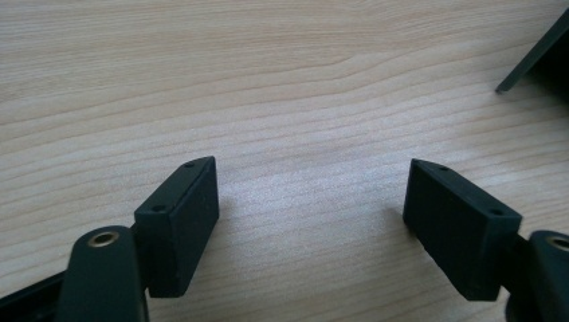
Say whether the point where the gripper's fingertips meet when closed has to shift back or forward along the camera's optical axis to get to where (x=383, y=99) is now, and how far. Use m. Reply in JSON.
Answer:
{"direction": "forward", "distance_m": 0.021}

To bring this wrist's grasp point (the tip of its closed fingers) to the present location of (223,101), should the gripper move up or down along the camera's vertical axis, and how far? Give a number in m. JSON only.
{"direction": "up", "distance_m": 0.034}

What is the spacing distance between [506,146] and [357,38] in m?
0.09

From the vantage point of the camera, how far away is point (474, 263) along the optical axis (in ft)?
0.21

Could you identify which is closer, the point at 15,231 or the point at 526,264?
the point at 526,264

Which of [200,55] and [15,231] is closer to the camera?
[15,231]

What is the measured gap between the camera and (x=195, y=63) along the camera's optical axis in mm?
143

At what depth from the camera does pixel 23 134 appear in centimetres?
12.3

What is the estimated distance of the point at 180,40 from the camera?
0.497ft

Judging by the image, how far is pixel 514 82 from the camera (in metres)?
0.13

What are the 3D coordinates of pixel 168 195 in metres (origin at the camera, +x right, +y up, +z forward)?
(-0.026, -0.008, 0.067)

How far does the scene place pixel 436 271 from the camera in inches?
3.83

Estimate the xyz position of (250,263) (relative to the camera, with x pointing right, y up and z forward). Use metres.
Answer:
(-0.011, -0.035, 0.099)

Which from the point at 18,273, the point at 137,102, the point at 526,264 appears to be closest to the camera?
the point at 526,264

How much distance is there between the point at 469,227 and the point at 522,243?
0.033 ft

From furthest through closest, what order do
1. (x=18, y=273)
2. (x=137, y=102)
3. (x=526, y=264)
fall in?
(x=137, y=102) > (x=18, y=273) > (x=526, y=264)

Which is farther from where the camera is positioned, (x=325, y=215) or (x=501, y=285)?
(x=325, y=215)

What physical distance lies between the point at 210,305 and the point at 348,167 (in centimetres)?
7.0

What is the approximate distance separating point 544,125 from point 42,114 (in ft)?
0.73

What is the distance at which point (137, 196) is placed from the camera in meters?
0.11

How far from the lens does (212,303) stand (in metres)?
0.09

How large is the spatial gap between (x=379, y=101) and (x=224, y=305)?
4.11 inches

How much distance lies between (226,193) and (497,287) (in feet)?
0.28

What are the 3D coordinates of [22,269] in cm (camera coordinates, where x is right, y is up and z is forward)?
(-8.8, -3.7, 9.7)

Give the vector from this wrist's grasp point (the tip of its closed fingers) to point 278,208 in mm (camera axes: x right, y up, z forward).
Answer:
(-12, -11, -4)

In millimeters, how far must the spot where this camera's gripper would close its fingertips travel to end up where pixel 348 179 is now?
15

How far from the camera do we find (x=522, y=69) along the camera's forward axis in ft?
0.40
